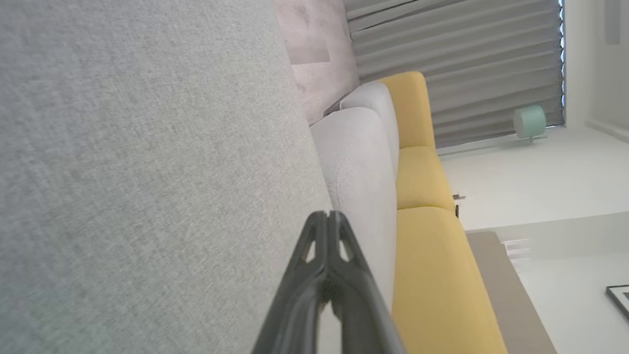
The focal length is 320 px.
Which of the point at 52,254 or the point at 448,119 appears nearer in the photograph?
the point at 52,254

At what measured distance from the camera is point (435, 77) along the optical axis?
10.929 ft

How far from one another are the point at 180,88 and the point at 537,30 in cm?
380.7

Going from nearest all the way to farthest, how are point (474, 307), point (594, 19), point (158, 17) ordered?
point (158, 17)
point (474, 307)
point (594, 19)

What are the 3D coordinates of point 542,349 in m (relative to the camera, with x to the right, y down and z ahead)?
(0.827, 0.628, 1.059)

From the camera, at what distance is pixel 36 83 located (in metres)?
0.112

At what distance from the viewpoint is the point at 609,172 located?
2061 mm

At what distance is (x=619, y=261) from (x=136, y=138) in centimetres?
238.3

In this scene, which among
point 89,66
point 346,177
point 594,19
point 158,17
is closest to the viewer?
point 89,66

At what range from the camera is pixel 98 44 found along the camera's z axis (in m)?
0.137

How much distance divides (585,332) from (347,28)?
3037 mm

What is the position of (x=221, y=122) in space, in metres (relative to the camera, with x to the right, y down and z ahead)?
(-0.060, -0.035, 0.207)

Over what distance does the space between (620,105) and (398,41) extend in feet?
6.807

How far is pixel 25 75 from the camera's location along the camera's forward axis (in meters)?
0.109

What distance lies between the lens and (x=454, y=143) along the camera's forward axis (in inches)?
138.29

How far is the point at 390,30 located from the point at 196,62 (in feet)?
11.469

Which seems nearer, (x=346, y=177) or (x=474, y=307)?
(x=346, y=177)

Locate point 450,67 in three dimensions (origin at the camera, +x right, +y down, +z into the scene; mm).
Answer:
(1396, -1128, 3261)

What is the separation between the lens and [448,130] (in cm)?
347.8

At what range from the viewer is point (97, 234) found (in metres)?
0.121

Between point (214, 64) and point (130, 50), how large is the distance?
67 millimetres

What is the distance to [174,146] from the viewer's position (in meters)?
0.165

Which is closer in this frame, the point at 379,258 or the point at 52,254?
the point at 52,254
